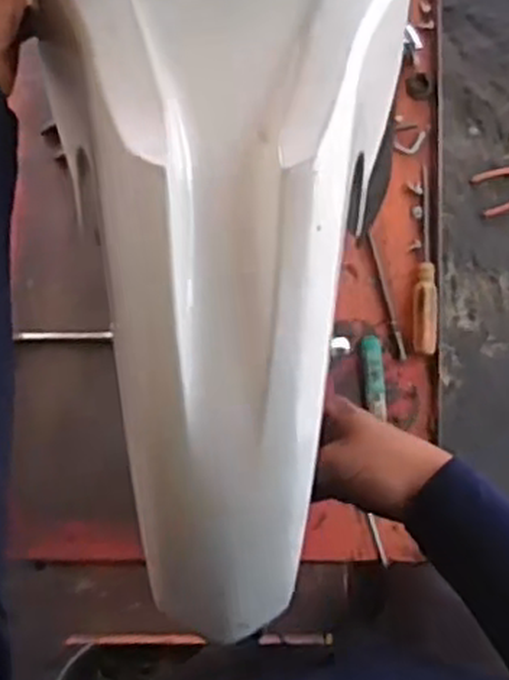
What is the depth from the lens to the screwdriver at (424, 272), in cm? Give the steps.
Opposite edges: (425, 167), (424, 356)
Real size across the line of sight: about 23.9 cm
Apparent size = sqrt((425 - 424)^2 + (356 - 167)^2) = 189 px
Focal length: about 840 px
Distance = focal length * real size / apparent size = 840 * 23.9 / 189 = 106.2 cm
